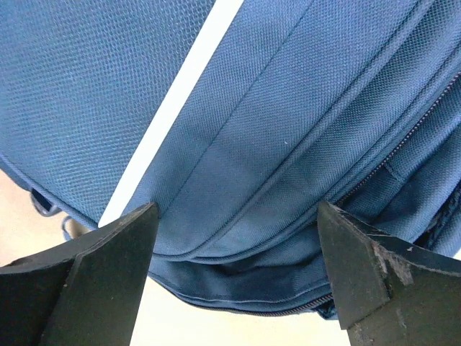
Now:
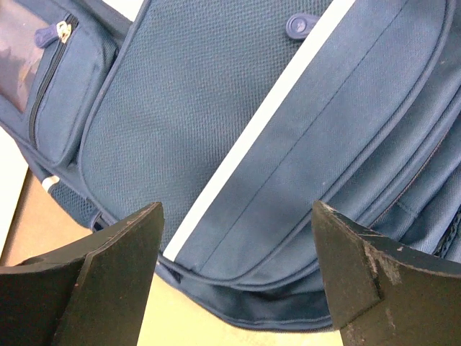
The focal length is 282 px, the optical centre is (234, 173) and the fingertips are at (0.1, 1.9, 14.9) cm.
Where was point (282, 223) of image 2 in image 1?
[241, 185]
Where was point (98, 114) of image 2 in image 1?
out of view
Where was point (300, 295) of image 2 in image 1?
[262, 269]
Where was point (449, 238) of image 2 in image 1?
[446, 213]
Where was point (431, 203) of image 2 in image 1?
[425, 167]
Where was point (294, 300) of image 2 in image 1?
[255, 276]
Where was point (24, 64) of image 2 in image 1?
out of view
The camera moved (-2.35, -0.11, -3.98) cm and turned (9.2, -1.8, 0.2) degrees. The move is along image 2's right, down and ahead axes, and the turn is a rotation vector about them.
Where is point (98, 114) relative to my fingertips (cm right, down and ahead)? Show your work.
Same point in image 1: out of view, so can't triangulate
Depth ~ 19.5 cm
Right of the camera = (x - centre x) * depth / focal length = (98 - 234) * 19.5 / 282 = -9.4 cm
Down from the camera = (y - centre y) * depth / focal length = (114 - 173) * 19.5 / 282 = -4.1 cm
Offset = (right, down, depth) - fingertips = (-9.4, -4.1, 19.5) - (0.1, 1.9, 14.9) = (-9.5, -6.0, 4.6) cm
Between the fingers? no
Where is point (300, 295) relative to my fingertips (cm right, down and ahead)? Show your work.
Same point in image 1: (262, 269)
Lens distortion: small
Corrected for the turn = (262, 269) rotated by (-9.2, 1.8, -0.2) degrees = (274, 323)
Parallax in y = 323 - 295 = 28 px
Pixels from centre = 323 - 173 = 150 px
Depth = (focal length * move down - pixels from centre * move ahead) / parallax = (282 * (-0.11) - 150 * (-3.98)) / 28 = (-31.02 - (-597)) / 28 = 565.98 / 28 = 20.2 cm
Right of the camera = (x - centre x) * depth / focal length = (300 - 234) * 20.2 / 282 = 4.7 cm
Down from the camera = (y - centre y) * depth / focal length = (295 - 173) * 20.2 / 282 = 8.7 cm
Offset = (right, down, depth) - fingertips = (4.7, 8.7, 20.2) - (0.1, 1.9, 14.9) = (4.6, 6.8, 5.3) cm
Between the fingers? no
